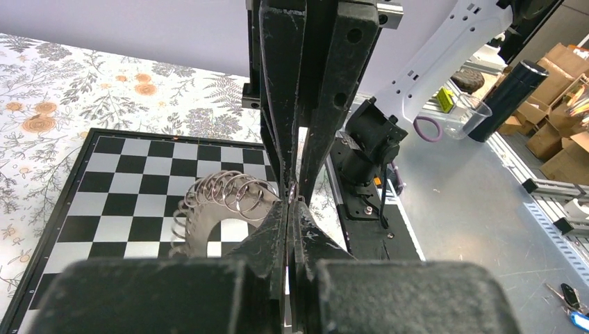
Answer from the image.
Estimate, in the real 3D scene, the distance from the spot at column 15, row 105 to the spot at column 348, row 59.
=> 56.7 cm
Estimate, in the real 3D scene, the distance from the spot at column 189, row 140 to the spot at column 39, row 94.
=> 26.5 cm
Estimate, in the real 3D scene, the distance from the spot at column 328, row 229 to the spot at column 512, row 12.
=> 37.5 cm
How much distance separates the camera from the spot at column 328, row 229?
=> 46.9 cm
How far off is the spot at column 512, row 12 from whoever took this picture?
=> 36.7 cm
